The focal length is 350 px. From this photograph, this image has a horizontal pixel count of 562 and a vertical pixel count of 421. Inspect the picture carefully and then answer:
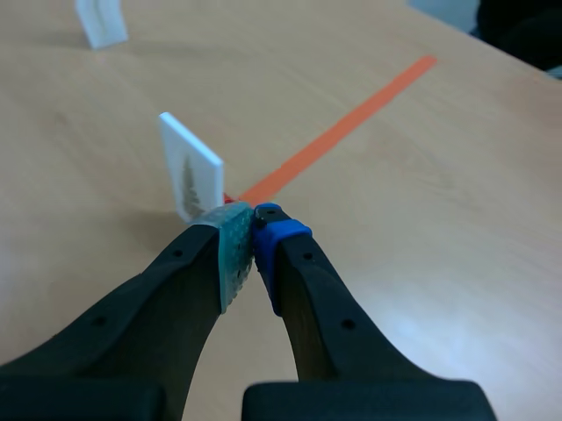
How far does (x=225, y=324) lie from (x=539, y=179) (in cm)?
36.4

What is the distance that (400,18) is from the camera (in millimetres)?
529

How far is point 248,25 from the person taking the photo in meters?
0.49

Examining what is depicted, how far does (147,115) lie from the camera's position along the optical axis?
0.38m

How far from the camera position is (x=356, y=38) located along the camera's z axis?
0.49 metres

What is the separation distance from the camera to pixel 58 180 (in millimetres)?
326

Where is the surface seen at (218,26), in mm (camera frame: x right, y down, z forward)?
(-96, -257, 480)

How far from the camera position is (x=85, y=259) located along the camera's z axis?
0.29 metres

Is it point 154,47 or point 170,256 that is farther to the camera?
point 154,47

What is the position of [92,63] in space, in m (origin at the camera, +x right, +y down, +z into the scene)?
(-0.240, -0.180, 0.419)

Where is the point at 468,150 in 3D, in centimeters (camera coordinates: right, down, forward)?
(20.7, -6.6, 38.8)

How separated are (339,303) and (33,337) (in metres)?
0.28

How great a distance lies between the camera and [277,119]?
0.39 m

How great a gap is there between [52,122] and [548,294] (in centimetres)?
51.7

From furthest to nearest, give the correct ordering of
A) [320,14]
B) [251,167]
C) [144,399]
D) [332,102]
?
[320,14]
[332,102]
[251,167]
[144,399]

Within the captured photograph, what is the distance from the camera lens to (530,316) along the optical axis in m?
0.29

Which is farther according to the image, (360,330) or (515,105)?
(515,105)

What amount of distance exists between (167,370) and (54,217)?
0.29 metres

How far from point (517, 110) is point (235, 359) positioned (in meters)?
0.45

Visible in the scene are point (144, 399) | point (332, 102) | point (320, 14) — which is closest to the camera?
point (144, 399)

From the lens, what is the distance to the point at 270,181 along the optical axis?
345mm

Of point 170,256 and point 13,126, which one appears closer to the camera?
point 170,256

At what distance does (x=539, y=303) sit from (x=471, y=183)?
130 mm
